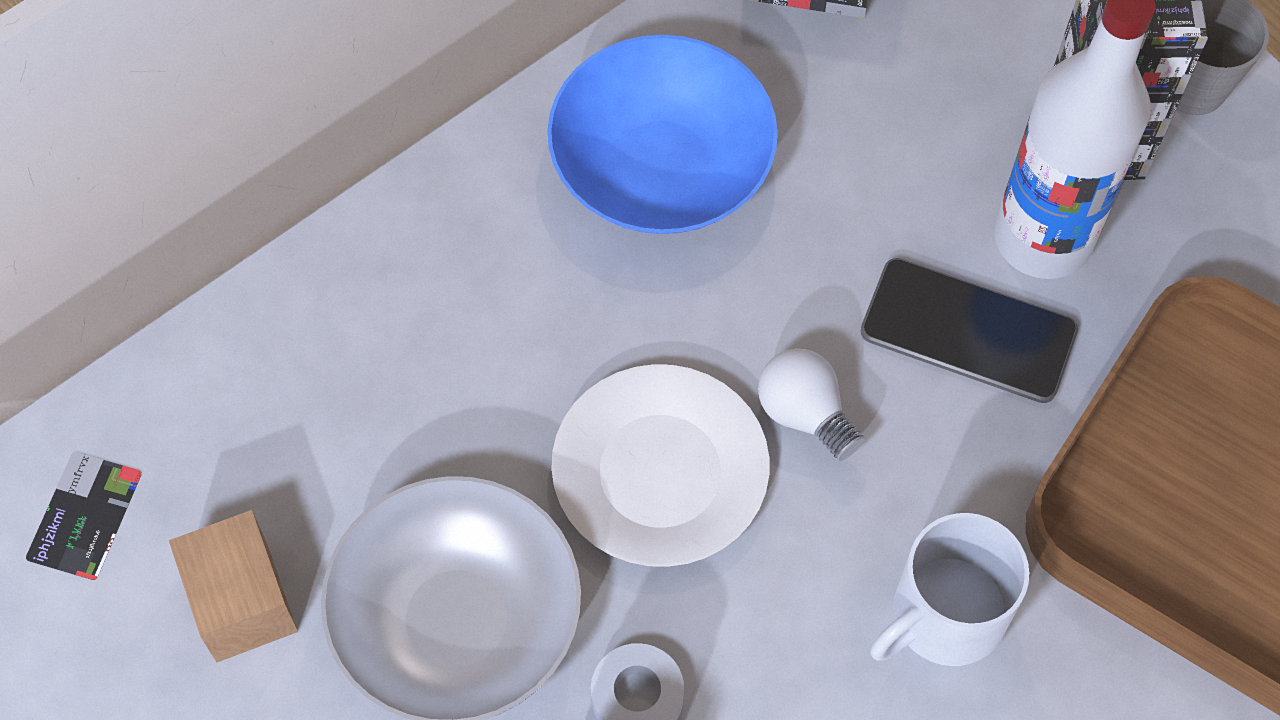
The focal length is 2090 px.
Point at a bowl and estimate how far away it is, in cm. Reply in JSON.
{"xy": [451, 599], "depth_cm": 144.7}
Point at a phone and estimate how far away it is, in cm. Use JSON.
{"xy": [969, 330], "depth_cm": 153.2}
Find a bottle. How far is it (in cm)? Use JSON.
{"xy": [1077, 148], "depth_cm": 139.2}
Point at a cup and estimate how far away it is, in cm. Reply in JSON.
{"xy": [1227, 50], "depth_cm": 161.1}
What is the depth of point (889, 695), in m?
1.424
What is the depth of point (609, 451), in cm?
149.4
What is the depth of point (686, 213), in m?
1.572
